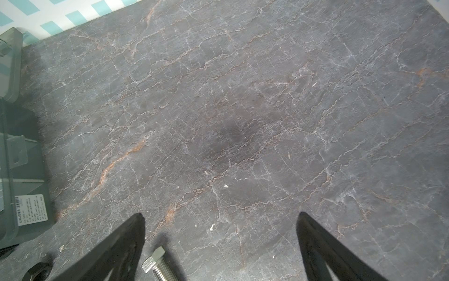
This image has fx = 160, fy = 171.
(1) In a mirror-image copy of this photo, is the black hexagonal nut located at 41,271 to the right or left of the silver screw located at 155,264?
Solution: Right
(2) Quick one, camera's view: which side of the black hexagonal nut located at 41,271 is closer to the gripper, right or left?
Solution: Right
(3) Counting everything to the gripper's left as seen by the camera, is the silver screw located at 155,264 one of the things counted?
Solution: Yes
